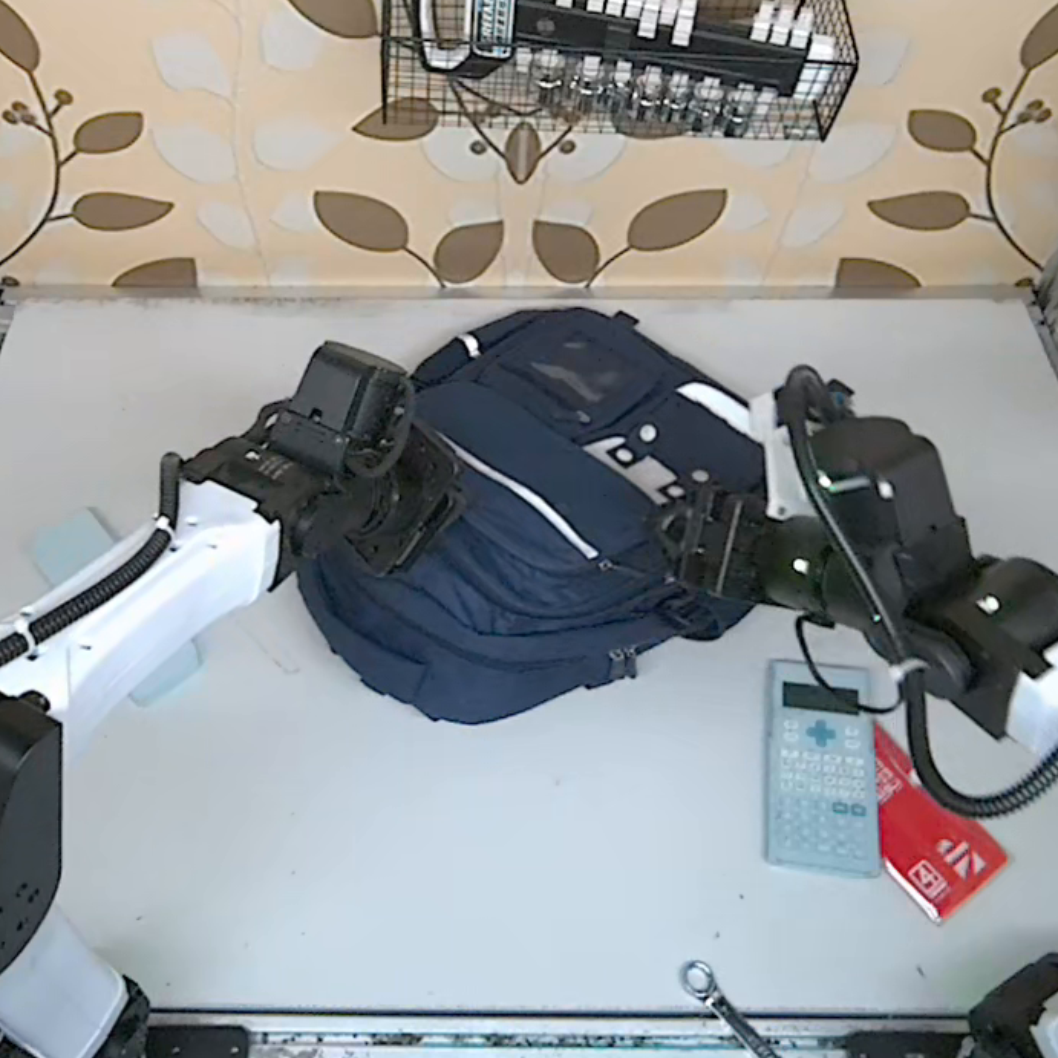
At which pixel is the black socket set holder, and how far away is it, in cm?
(473, 9), 87.6 cm
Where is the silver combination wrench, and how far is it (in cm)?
(698, 979), 80.0 cm
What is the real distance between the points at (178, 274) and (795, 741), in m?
0.79
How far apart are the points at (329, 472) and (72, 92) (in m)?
0.61
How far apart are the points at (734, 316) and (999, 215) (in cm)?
29.1
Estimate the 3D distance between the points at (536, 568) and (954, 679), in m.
0.34
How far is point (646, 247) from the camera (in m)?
1.23
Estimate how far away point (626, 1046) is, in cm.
77.9
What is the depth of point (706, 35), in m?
0.84
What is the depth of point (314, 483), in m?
0.64
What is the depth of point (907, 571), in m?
0.60
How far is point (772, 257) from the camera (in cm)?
123.8
